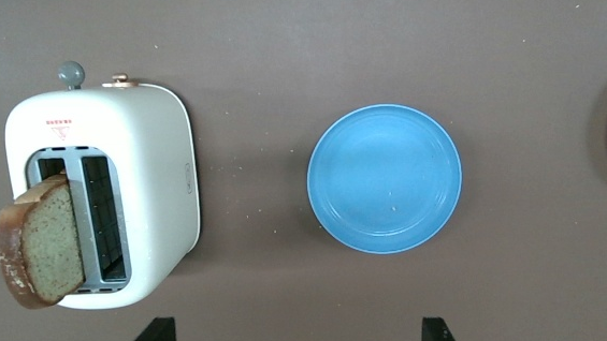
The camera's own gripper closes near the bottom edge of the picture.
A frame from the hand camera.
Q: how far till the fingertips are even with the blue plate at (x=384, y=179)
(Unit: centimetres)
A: Close to 39.0 cm.
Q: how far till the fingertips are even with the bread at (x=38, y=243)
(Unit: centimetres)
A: Close to 19.1 cm.
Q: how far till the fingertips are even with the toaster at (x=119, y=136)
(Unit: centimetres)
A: Close to 23.1 cm.
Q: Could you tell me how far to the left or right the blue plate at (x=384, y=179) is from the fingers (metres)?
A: Something like 0.085 m to the right.
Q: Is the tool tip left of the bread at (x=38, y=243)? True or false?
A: False.
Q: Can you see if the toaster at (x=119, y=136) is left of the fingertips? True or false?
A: True.
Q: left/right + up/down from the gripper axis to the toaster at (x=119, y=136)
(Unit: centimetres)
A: It's 18.4 cm to the left and 7.2 cm up in the gripper's frame.
